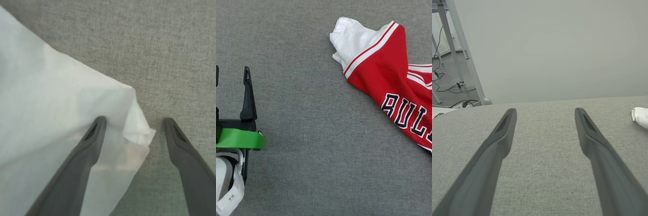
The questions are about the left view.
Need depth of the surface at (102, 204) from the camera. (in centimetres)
Roughly 9.9 centimetres from the viewpoint.
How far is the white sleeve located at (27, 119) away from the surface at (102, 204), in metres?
About 0.073 metres, straight-line.
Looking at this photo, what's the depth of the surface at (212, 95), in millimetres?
The camera is 93 millimetres from the surface at (212, 95).
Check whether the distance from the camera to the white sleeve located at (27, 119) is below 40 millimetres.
no
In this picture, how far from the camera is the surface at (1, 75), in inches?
That's 3.7 inches.
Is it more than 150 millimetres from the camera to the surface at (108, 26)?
no
